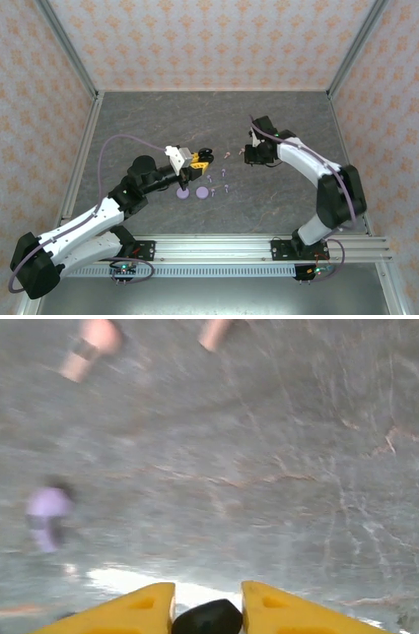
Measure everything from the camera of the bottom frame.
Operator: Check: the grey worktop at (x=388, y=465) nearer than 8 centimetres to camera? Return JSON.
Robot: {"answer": false}
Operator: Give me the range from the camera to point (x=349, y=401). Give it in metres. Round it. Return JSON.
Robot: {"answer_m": 0.16}
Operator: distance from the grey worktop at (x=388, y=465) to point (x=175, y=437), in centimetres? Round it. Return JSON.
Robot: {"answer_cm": 9}
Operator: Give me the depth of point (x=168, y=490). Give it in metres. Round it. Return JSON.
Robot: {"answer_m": 0.18}
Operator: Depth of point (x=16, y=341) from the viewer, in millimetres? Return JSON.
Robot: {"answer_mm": 187}
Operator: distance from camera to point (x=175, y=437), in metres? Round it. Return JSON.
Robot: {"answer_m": 0.18}
